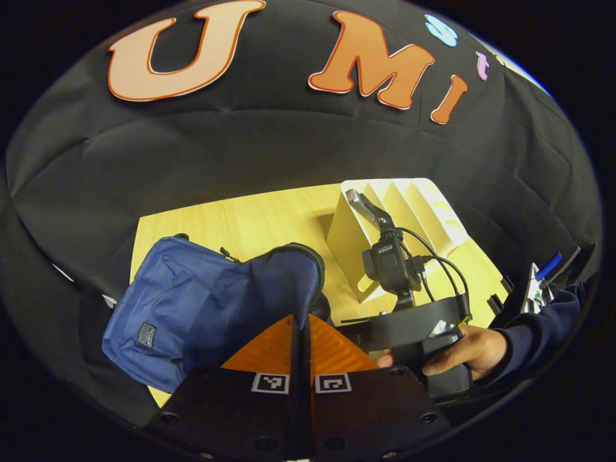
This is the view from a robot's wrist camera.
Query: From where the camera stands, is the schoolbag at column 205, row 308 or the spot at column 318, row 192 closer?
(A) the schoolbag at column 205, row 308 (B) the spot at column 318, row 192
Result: (A) the schoolbag at column 205, row 308
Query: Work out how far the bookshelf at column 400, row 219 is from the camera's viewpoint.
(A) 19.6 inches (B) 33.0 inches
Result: (A) 19.6 inches
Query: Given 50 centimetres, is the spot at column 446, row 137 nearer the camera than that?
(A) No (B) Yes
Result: (A) No
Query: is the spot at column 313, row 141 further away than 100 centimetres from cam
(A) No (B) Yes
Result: (A) No
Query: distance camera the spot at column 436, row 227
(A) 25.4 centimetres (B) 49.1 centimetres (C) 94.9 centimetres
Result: (B) 49.1 centimetres
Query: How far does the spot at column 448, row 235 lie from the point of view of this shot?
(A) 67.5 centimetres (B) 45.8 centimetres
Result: (B) 45.8 centimetres
